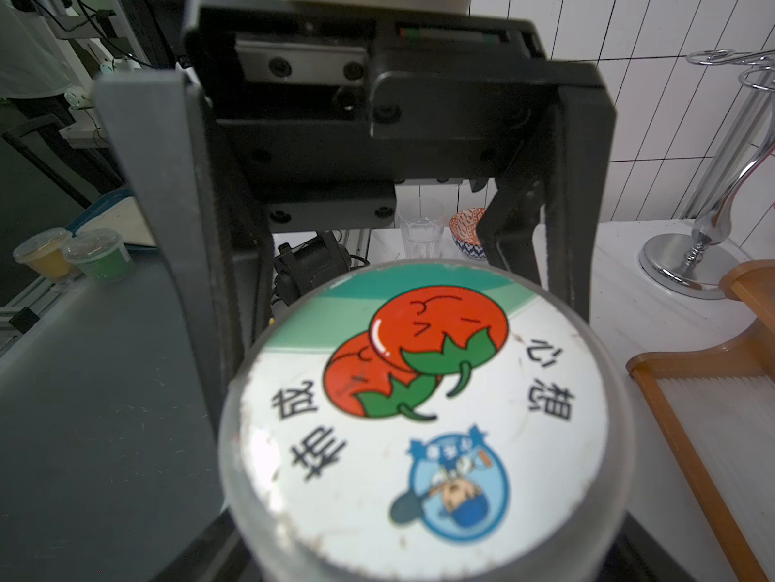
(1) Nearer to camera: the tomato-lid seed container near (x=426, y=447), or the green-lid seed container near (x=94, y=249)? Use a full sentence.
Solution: From the camera's viewpoint, the closer of the tomato-lid seed container near (x=426, y=447) and the green-lid seed container near (x=94, y=249) is the tomato-lid seed container.
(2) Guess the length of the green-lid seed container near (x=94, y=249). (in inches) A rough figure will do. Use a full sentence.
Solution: Tip to tip, the green-lid seed container near (x=94, y=249) measures about 4 inches.
